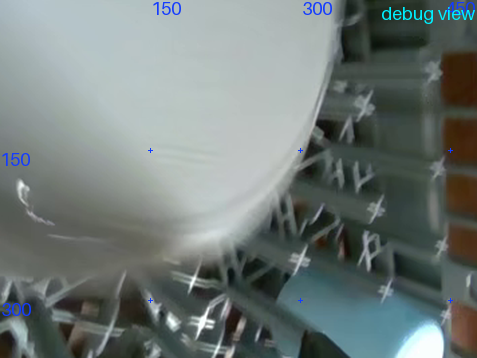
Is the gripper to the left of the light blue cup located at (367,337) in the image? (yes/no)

Yes.

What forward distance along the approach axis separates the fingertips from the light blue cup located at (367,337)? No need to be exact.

118 mm.

